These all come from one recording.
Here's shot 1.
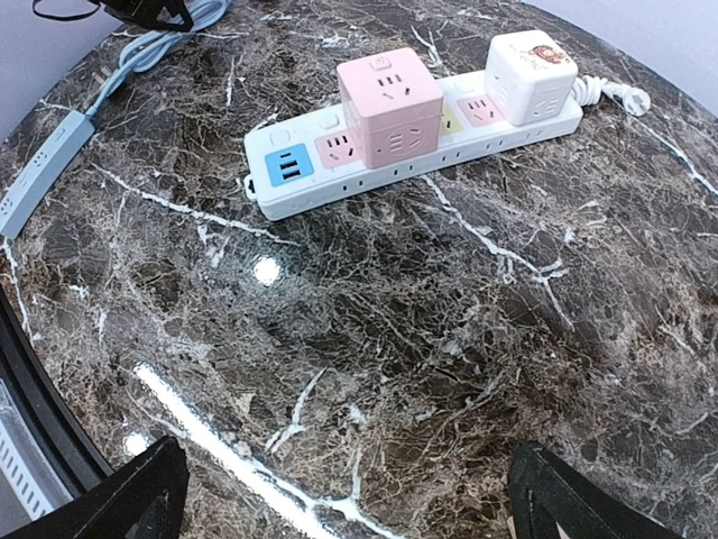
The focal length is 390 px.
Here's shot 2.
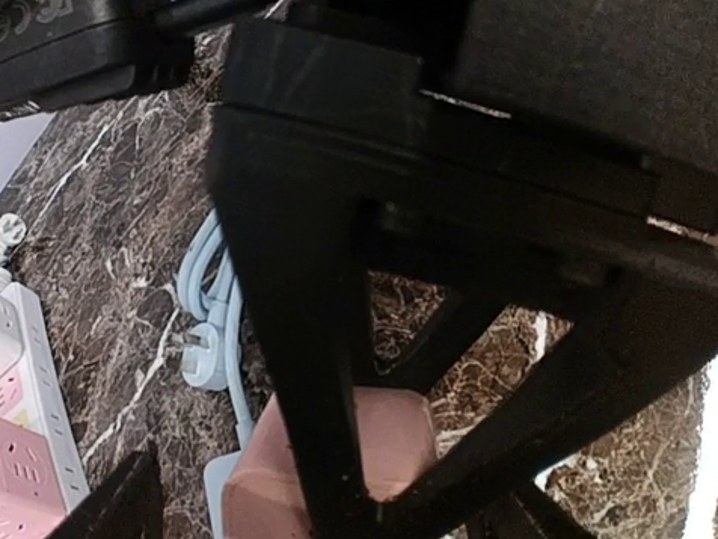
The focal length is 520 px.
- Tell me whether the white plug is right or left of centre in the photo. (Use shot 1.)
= right
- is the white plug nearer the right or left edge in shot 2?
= left
